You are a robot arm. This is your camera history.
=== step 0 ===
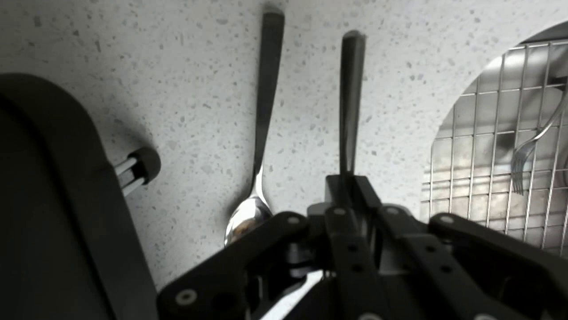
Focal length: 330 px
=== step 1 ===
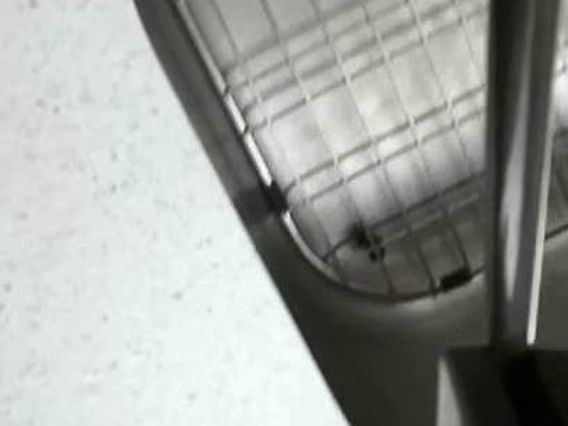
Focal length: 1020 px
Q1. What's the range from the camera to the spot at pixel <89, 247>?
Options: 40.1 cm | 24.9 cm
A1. 40.1 cm

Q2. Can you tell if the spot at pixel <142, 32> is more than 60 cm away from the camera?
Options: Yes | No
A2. No

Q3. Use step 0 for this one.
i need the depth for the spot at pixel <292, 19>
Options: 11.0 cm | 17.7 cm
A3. 17.7 cm

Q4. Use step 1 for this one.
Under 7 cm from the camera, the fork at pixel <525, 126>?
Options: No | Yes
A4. No

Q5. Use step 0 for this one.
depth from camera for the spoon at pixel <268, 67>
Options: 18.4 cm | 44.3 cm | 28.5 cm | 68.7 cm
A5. 18.4 cm

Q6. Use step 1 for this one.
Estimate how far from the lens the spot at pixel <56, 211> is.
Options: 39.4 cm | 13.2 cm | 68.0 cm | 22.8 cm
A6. 39.4 cm

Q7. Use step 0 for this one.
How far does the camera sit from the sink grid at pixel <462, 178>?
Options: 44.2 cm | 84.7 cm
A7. 44.2 cm

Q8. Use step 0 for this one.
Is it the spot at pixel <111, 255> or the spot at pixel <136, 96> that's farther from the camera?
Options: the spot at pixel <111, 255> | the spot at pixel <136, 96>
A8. the spot at pixel <136, 96>

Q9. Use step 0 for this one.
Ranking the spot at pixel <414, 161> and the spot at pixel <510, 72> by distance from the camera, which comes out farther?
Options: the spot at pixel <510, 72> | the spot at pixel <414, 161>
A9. the spot at pixel <510, 72>

